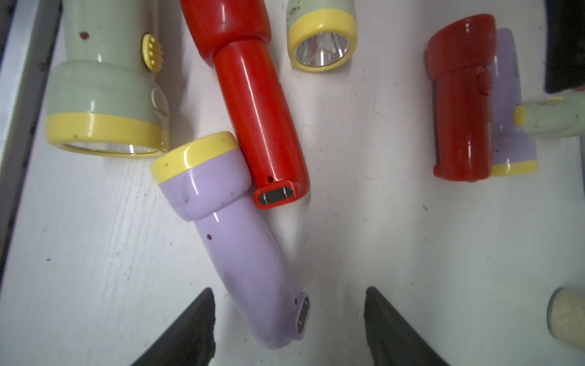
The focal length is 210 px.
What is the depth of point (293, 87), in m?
0.16
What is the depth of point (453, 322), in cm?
20.9
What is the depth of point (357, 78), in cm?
17.3
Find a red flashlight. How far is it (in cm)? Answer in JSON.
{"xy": [462, 46], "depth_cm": 15.8}
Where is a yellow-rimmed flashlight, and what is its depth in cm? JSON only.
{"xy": [321, 23], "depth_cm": 11.9}
